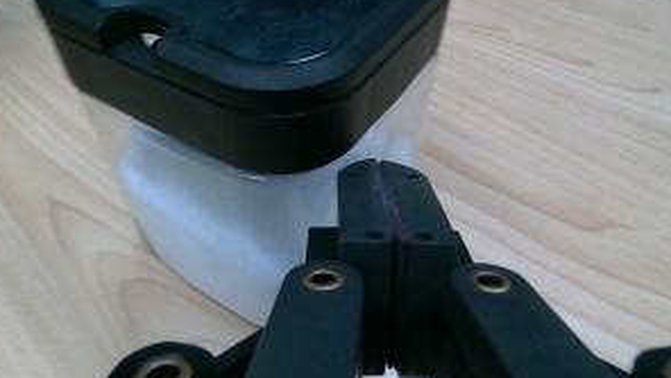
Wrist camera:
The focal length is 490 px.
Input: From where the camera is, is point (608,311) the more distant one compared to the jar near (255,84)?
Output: Yes.
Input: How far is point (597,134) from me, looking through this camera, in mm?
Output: 205 mm.
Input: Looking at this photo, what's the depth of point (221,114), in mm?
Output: 92 mm.
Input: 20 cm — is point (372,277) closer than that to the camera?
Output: Yes.
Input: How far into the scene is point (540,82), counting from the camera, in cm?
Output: 23.0 cm.
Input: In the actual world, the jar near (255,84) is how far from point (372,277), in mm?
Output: 39 mm.
